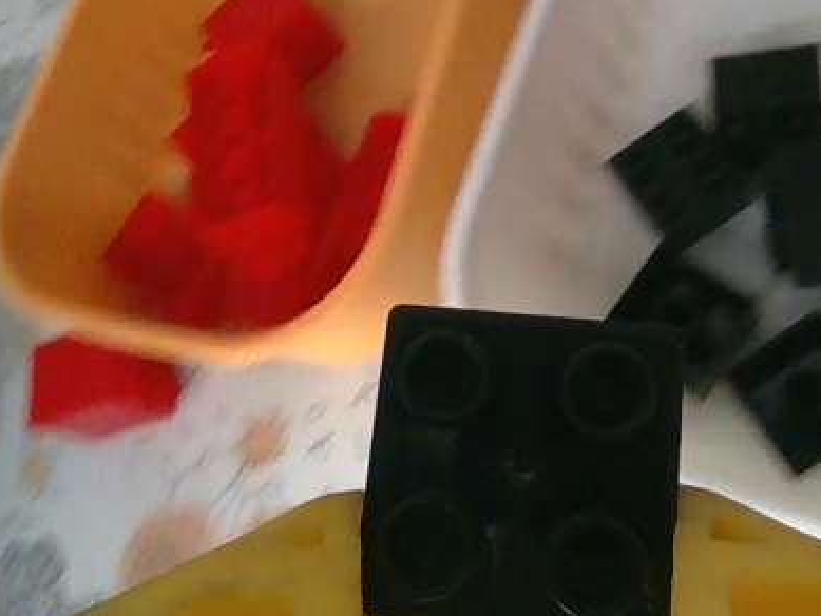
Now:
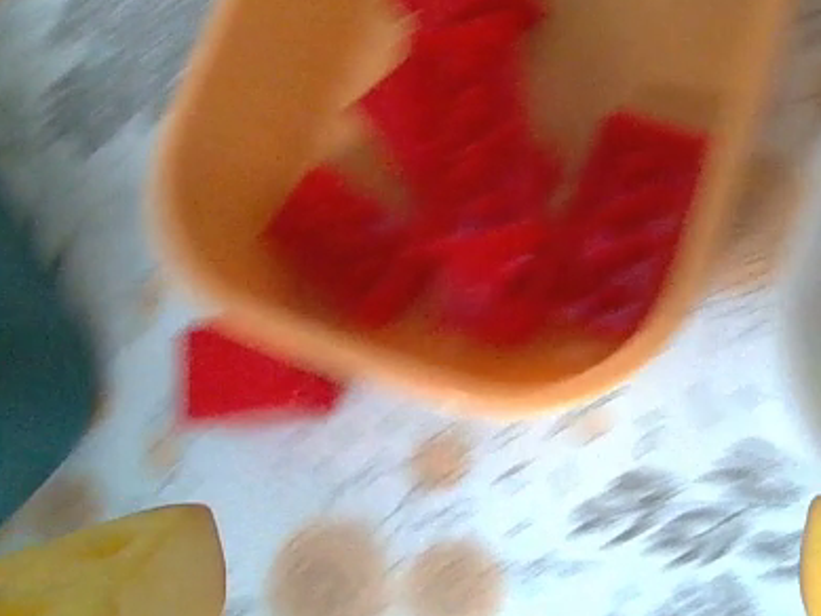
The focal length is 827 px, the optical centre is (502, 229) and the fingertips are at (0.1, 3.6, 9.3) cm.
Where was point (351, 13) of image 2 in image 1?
[178, 62]
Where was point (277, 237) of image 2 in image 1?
[114, 256]
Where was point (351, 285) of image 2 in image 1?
[173, 288]
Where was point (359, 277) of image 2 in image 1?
[180, 280]
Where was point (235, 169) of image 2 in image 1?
[68, 201]
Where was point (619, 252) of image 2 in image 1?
[366, 218]
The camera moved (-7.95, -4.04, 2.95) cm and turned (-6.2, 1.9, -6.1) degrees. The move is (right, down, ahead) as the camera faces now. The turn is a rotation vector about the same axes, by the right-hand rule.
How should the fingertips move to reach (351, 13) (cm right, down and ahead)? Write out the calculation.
Match in image 1: (178, 62)
Lens distortion: small
With the camera's turn undone = (178, 62) rotated by (6.2, -1.9, 6.1) degrees = (161, -73)
Parallax in x = 161 − 351 = -190 px
Pixels from centre = 161 − 502 = -341 px
Depth = (focal length × move right − pixels from centre × move ahead) ÷ parallax = (827 × (-7.95) − (-341) × 2.95) ÷ (-190) = (-6574.65 − (-1005.95)) ÷ (-190) = -5568.7 ÷ (-190) = 29.3 cm
Right of the camera = (x − centre x) × depth ÷ focal length = (351 − 502) × 29.3 ÷ 827 = -5.3 cm
Down from the camera = (y − centre y) × depth ÷ focal length = (13 − 229) × 29.3 ÷ 827 = -7.7 cm
From the fingertips = (right, down, depth) − fingertips = (-5.3, -7.7, 29.3) − (0.1, 3.6, 9.3) = (-5.4, -11.3, 20.0) cm
Is that point where the fingertips would close? no
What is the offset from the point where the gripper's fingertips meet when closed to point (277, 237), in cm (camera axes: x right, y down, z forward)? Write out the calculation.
Match in image 1: (114, 256)
Lens distortion: small
With the camera's turn undone = (114, 256) rotated by (6.2, -1.9, 6.1) degrees = (82, 122)
Parallax in x = 82 − 277 = -195 px
Pixels from centre = 82 − 502 = -420 px
Depth = (focal length × move right − pixels from centre × move ahead) ÷ parallax = (827 × (-7.95) − (-420) × 2.95) ÷ (-195) = (-6574.65 − (-1239)) ÷ (-195) = -5335.65 ÷ (-195) = 27.4 cm
Right of the camera = (x − centre x) × depth ÷ focal length = (277 − 502) × 27.4 ÷ 827 = -7.5 cm
Down from the camera = (y − centre y) × depth ÷ focal length = (237 − 229) × 27.4 ÷ 827 = 0.3 cm
From the fingertips = (right, down, depth) − fingertips = (-7.5, 0.3, 27.4) − (0.1, 3.6, 9.3) = (-7.6, -3.3, 18.1) cm
Is that point where the fingertips would close? no
